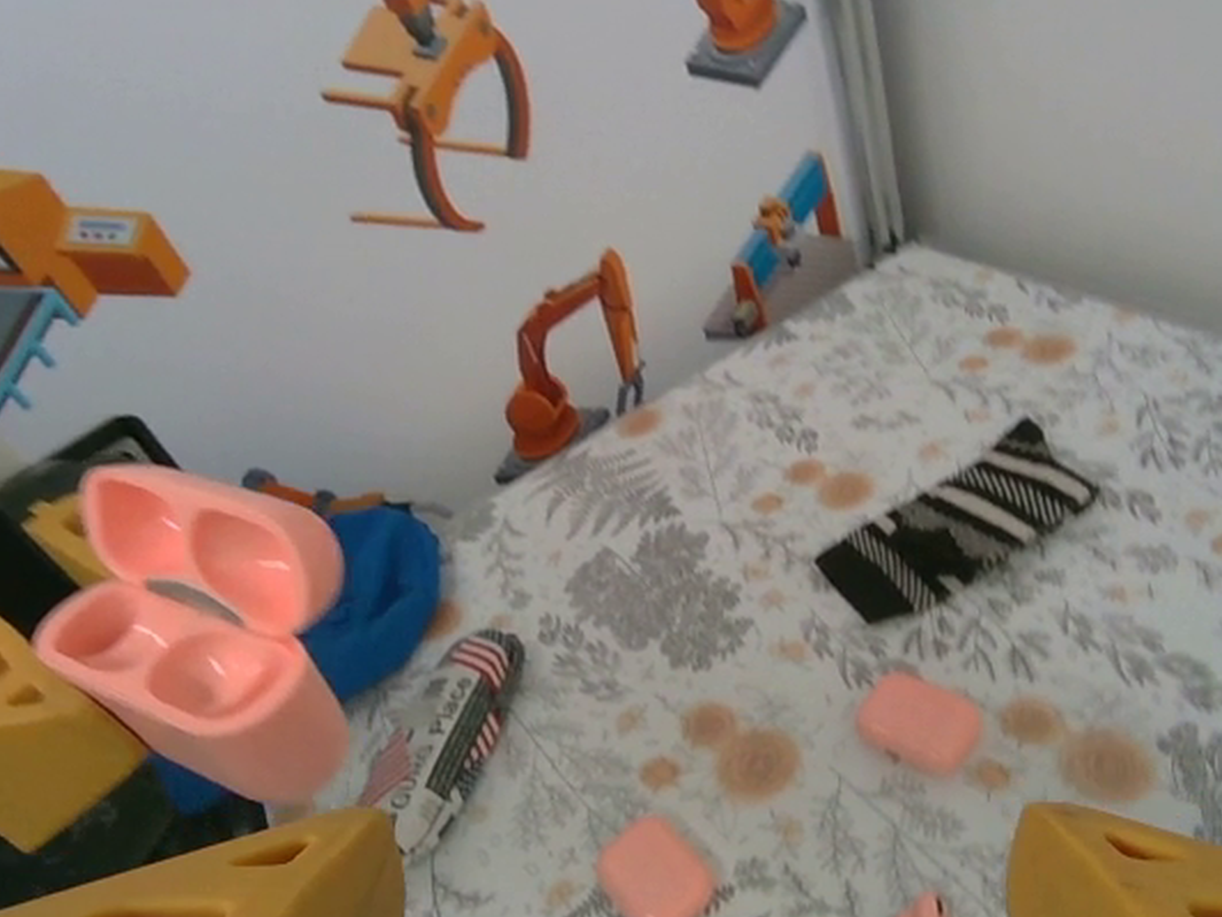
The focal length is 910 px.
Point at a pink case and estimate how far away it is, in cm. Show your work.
Pixel: (924, 725)
Edge pixels: (865, 701), (974, 745)
Apparent span = sqrt((974 - 865)**2 + (745 - 701)**2) = 118 px
True span ~ 5.8 cm
Distance from the camera = focal length * true span / apparent span = 910 * 5.8 / 118 = 44.7 cm
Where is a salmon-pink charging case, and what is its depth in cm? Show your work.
Pixel: (226, 697)
Edge pixels: (170, 758), (254, 493)
Apparent span = sqrt((254 - 170)**2 + (758 - 493)**2) = 278 px
True span ~ 4.8 cm
Distance from the camera = focal length * true span / apparent span = 910 * 4.8 / 278 = 15.7 cm
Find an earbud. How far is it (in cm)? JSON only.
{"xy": [924, 915], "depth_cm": 39.2}
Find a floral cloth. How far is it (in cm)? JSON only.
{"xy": [1200, 663], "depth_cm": 45.5}
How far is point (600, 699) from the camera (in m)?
0.554
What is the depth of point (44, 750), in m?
0.158
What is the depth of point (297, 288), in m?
0.677
